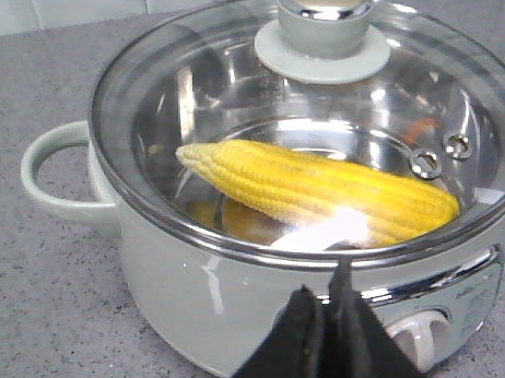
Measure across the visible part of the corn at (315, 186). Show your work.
Physical size: about 4.1 cm
Edges: (306, 224), (323, 158)
Size in the image = sqrt((323 - 306)^2 + (224 - 158)^2) = 68 px
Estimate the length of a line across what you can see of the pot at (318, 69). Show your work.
Physical size: about 23.2 cm
Edges: (97, 83), (498, 283)
Size in the image = sqrt((498 - 97)^2 + (283 - 83)^2) = 448 px
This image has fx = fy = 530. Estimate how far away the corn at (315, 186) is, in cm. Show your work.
Depth = focal length * physical size / size in the image = 530 * 4.1 / 68 = 32.0 cm
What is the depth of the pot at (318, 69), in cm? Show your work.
Depth = focal length * physical size / size in the image = 530 * 23.2 / 448 = 27.4 cm
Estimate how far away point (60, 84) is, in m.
0.528
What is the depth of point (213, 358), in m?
0.277
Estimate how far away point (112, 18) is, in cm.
62.3
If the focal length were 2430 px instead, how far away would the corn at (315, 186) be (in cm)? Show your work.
Depth = focal length * physical size / size in the image = 2430 * 4.1 / 68 = 146.5 cm
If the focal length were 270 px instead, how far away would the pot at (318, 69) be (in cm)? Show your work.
Depth = focal length * physical size / size in the image = 270 * 23.2 / 448 = 14.0 cm
